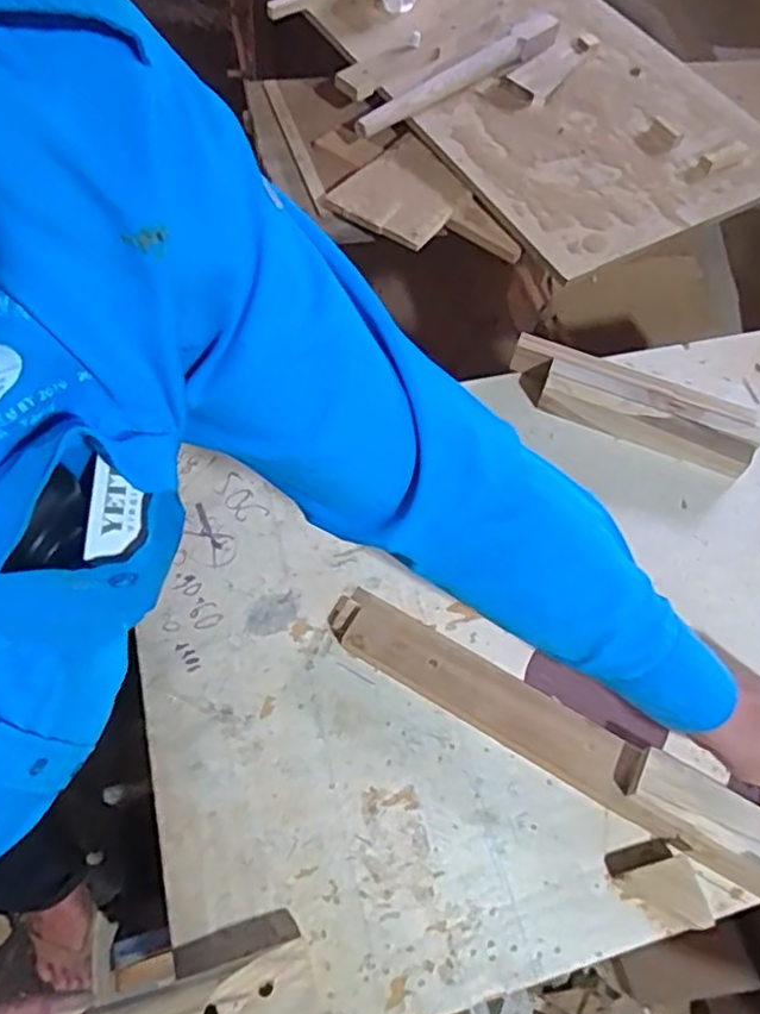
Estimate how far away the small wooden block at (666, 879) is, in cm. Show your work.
Edge pixels: (641, 842), (679, 932)
Physical span ~ 7.2 cm
Span in the image = sqrt((679 - 641)**2 + (932 - 842)**2) = 98 px
Focal length ~ 720 px
Depth = focal length * physical span / span in the image = 720 * 7.2 / 98 = 52.9 cm
